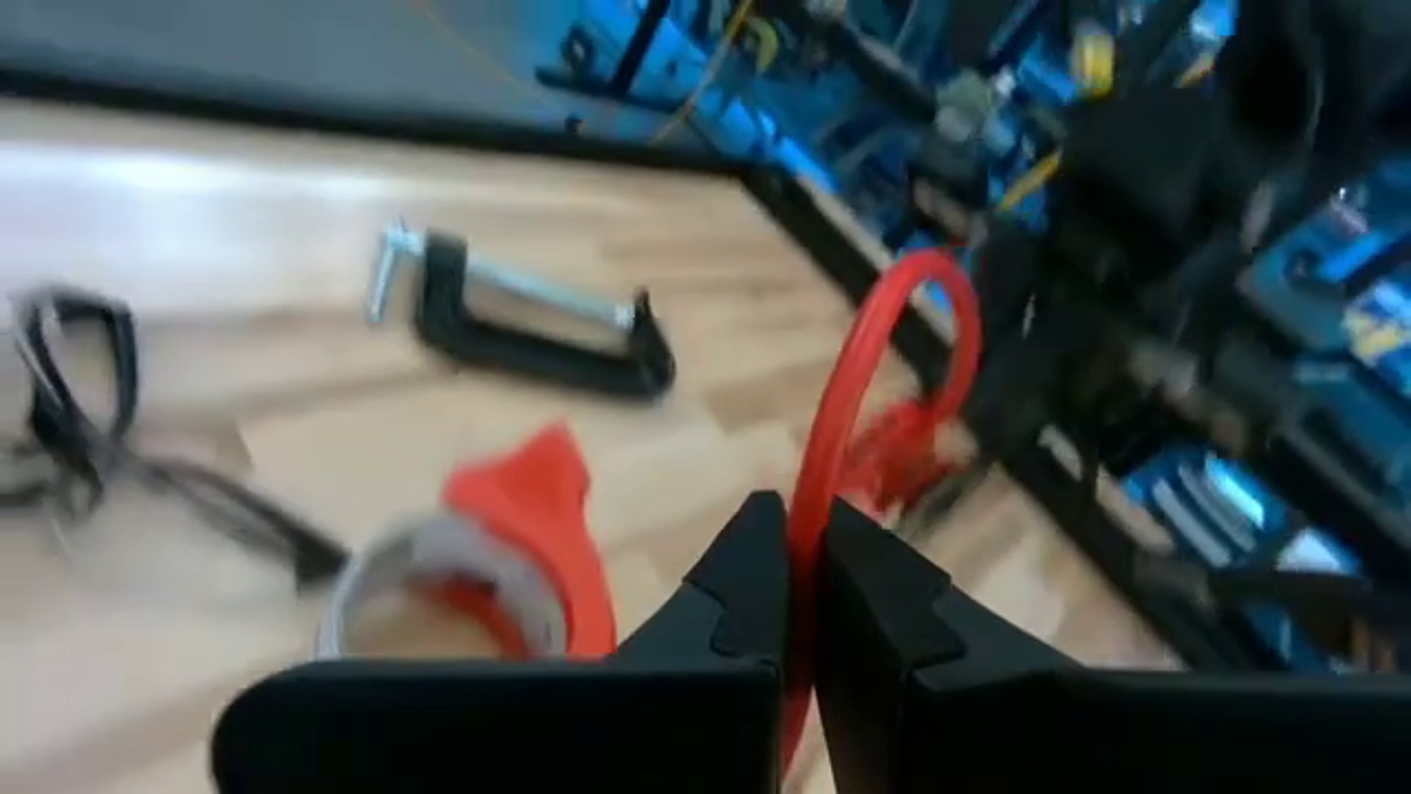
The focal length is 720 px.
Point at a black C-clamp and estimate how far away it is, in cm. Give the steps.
Pixel: (633, 373)
Edges: (376, 277), (673, 362)
Apparent size = sqrt((673 - 376)^2 + (362 - 277)^2) = 309 px
True size ≈ 17.0 cm
Distance = focal length * true size / apparent size = 720 * 17.0 / 309 = 39.6 cm
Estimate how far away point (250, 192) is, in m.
0.369
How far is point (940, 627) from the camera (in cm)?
6.4
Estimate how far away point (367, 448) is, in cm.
30.4
